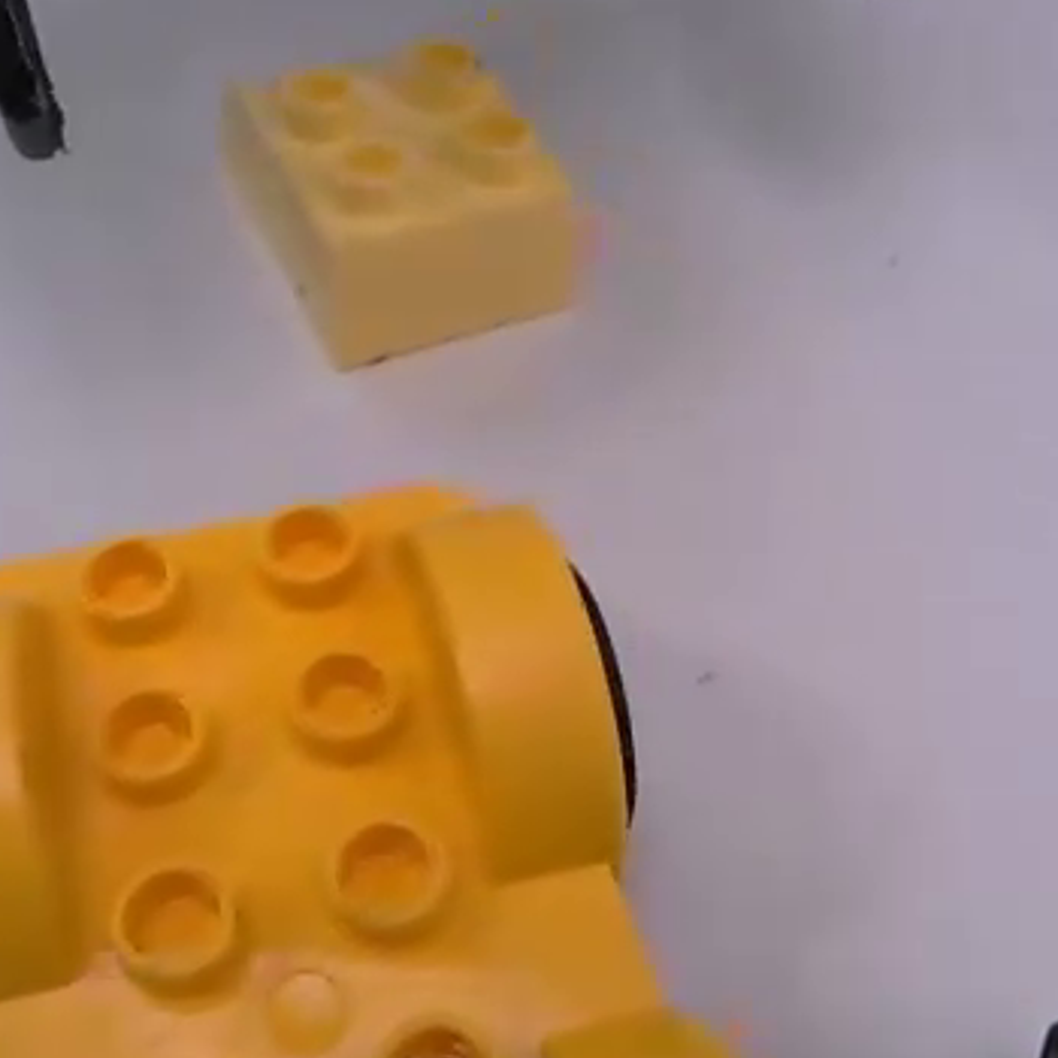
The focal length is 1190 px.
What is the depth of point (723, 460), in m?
0.145
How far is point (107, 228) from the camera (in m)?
0.168
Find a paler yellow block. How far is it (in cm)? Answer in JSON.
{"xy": [415, 210], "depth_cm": 14.0}
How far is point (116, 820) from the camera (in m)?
0.095
